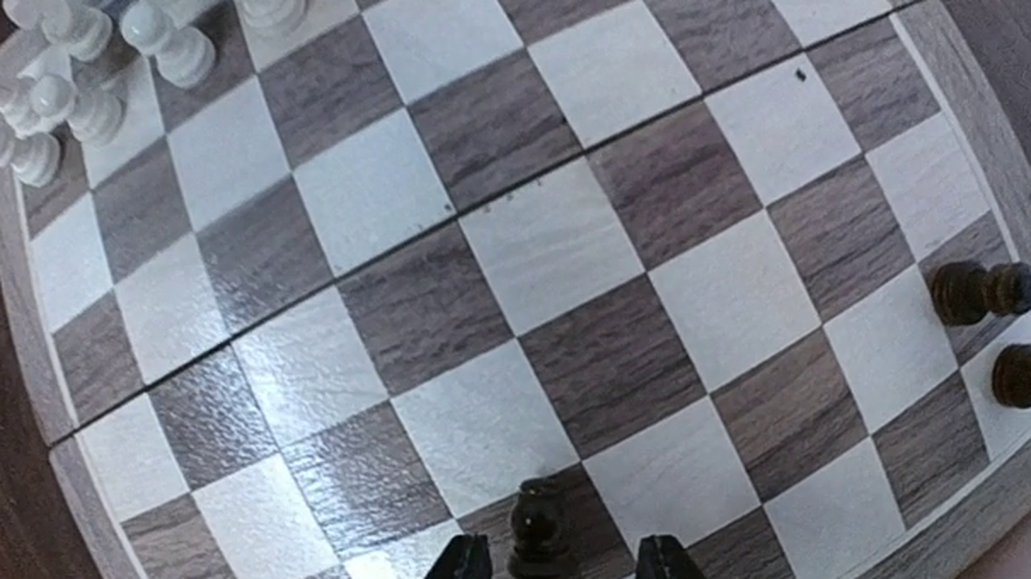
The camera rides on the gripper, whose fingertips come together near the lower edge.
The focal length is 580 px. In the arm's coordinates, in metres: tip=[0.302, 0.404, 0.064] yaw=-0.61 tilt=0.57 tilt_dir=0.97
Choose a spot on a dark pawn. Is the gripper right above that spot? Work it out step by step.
Dark pawn: pixel (967, 290)
Where the gripper would land: (563, 542)
Error right in the image ≈ 0.094 m
Error up in the image ≈ 0.047 m
Image right, in the arm's axes = (cos(yaw), sin(yaw)) = (cos(-0.61), sin(-0.61)) = (0.820, -0.573)
Image up, in the arm's axes = (-sin(yaw), cos(yaw)) = (0.573, 0.820)
Move = error right · image right + error up · image up = 0.094 · (0.820, -0.573) + 0.047 · (0.573, 0.820) = (0.104, -0.015) m
Goal = tip + move = (0.302, 0.404) + (0.104, -0.015) = (0.406, 0.389) m
Length of the move = √(0.104² + (-0.015)²) = 0.105 m
Lined up (within 0.02 m)? 0.105 ≥ 0.02, so no
